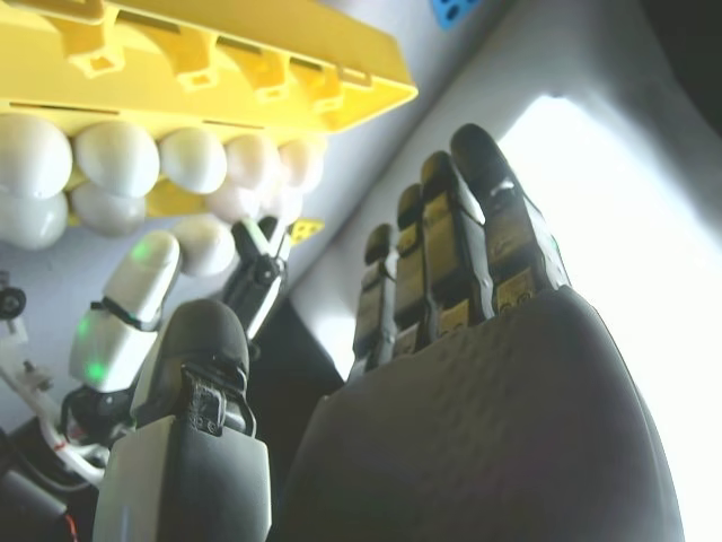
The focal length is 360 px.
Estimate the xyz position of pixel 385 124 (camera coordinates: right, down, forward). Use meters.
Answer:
(0.003, -0.168, 0.393)

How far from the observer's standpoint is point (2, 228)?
7.15 inches

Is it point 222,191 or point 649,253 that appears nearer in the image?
point 222,191

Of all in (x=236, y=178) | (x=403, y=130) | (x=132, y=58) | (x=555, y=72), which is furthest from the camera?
(x=403, y=130)

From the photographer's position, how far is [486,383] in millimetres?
66

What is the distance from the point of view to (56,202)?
0.19 m

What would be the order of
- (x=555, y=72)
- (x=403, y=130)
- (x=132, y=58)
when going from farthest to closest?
(x=403, y=130), (x=555, y=72), (x=132, y=58)

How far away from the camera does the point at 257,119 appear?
243 millimetres

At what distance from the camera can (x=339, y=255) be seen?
56.9cm

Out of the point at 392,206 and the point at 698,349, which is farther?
the point at 392,206

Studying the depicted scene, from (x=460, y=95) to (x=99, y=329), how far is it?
0.38m

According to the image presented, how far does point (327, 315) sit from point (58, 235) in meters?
0.42

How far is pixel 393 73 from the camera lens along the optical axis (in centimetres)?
22.5

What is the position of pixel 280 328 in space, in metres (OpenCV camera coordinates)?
(-0.203, 0.093, 0.728)

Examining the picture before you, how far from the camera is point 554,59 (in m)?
0.31

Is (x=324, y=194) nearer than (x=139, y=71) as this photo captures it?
No

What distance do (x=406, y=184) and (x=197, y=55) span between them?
31.9cm

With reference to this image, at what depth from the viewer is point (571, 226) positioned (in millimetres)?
359

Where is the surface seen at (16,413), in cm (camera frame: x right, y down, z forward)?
(-46.0, 16.7, 44.6)

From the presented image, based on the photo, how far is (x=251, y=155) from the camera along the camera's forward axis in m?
0.25

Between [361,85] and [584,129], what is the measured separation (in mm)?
208

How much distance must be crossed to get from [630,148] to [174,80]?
1.082 ft

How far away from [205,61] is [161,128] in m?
0.07
